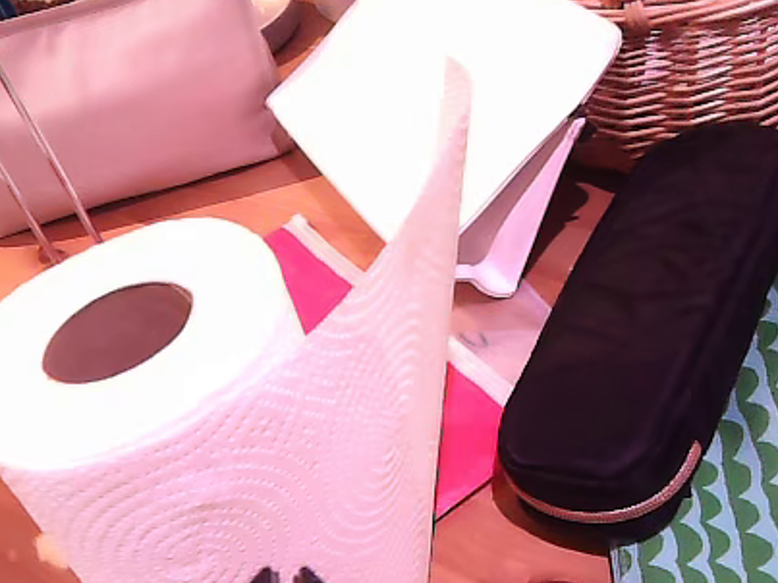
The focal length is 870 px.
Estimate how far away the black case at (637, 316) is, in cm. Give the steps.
Actual span ≈ 9.0 cm
Edges: (566, 282), (741, 365)
Apparent span = √((741 - 566)² + (365 - 282)²) = 194 px
Depth = focal length × actual span / apparent span = 870 × 9.0 / 194 = 40.4 cm
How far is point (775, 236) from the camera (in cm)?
39.7
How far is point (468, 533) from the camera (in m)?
0.411
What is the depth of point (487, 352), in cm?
47.3
